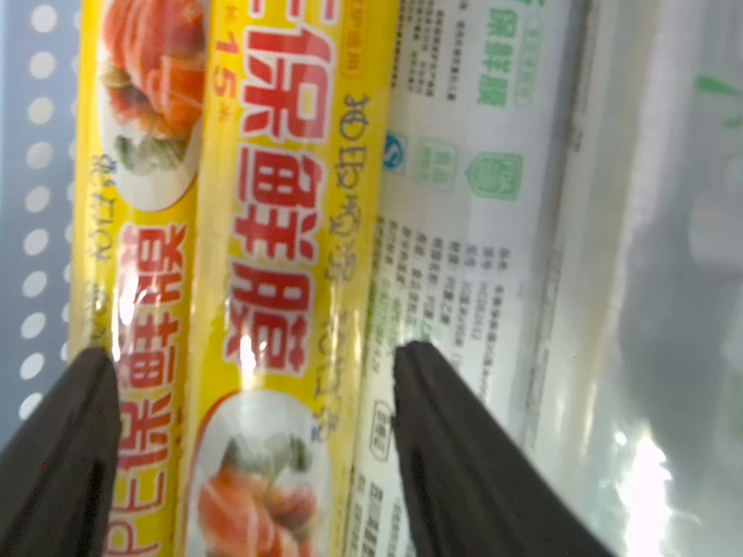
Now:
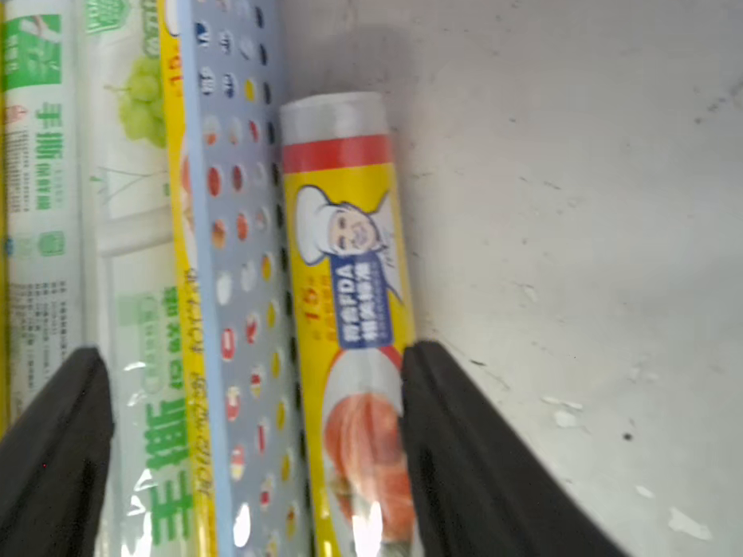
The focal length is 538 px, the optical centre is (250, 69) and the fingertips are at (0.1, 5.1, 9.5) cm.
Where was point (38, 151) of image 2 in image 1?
out of view
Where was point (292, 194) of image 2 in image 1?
out of view
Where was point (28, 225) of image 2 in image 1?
[449, 128]
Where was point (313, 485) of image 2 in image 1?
out of view
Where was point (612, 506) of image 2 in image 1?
out of view
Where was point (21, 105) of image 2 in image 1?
out of view
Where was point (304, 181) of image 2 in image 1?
out of view
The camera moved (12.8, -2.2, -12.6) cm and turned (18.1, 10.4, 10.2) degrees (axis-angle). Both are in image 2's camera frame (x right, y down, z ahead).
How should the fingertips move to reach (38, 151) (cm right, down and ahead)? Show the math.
Match in image 1: out of view, so can't triangulate
Estimated depth: about 24.8 cm
Right of the camera: about -9.8 cm
Down from the camera: about 3.5 cm
From the fingertips = (right, down, depth) - fingertips = (-9.8, 3.5, 24.8) - (0.1, 5.1, 9.5) = (-9.9, -1.6, 15.3) cm
Is that point where the fingertips would close? no
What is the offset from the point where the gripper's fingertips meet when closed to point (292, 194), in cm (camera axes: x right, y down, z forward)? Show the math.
Match in image 1: out of view, so can't triangulate
Estimated depth: about 18.8 cm
Right of the camera: about 1.5 cm
Down from the camera: about 4.1 cm
From the fingertips = (right, down, depth) - fingertips = (1.5, 4.1, 18.8) - (0.1, 5.1, 9.5) = (1.4, -1.0, 9.3) cm
Is that point where the fingertips would close? no
